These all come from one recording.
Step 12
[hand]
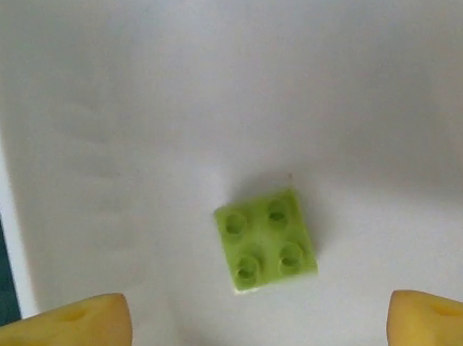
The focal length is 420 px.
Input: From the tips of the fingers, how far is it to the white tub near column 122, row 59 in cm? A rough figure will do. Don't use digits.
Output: fourteen centimetres
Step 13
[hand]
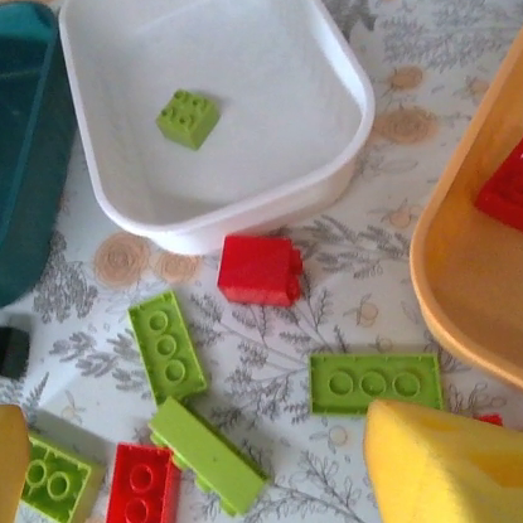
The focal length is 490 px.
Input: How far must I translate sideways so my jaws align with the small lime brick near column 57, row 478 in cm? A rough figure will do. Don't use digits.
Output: seven centimetres left
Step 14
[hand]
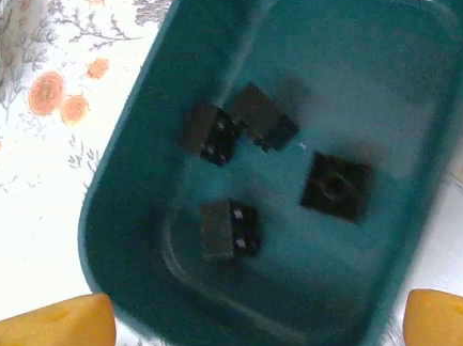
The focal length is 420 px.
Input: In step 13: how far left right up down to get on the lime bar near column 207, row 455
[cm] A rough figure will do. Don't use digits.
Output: one centimetre right, then thirteen centimetres down
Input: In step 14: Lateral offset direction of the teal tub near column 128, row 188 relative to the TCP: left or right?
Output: left
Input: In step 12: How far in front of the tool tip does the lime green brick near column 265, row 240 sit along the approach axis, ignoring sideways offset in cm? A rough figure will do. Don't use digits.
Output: five centimetres
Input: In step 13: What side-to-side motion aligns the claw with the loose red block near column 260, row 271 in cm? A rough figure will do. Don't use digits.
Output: four centimetres right
